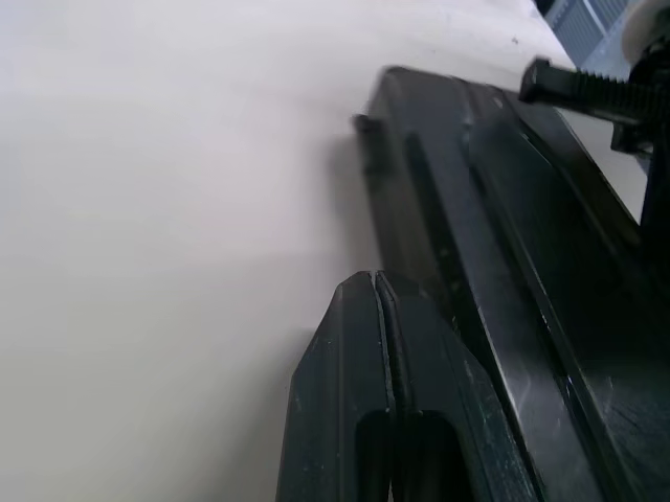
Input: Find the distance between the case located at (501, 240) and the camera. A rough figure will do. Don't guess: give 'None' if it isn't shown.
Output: 4 inches
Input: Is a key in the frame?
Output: no
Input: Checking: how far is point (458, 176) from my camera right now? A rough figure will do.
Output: 5 inches
